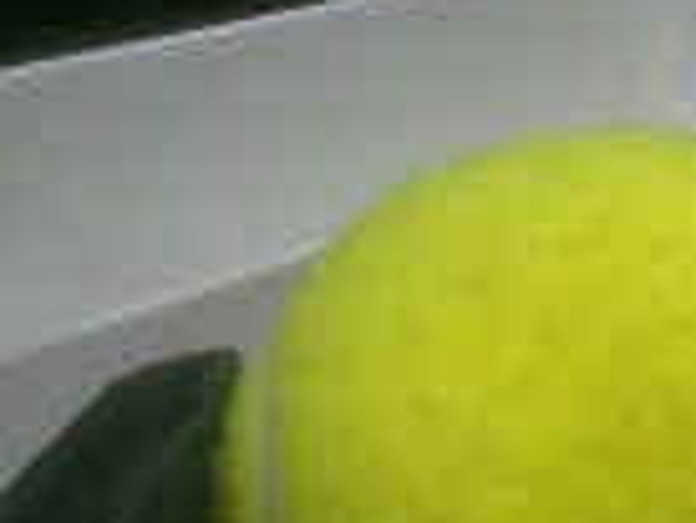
- 40 mm: is the point at [353, 474] farther than that from the camera?
- Yes.
- Quick one: depth of the point at [2, 134], in mm?
- 274 mm.
- What's the range from the camera to the point at [393, 495], in mm?
- 61 mm.
- Depth to the point at [149, 114], please. Measure in mm.
- 287 mm.
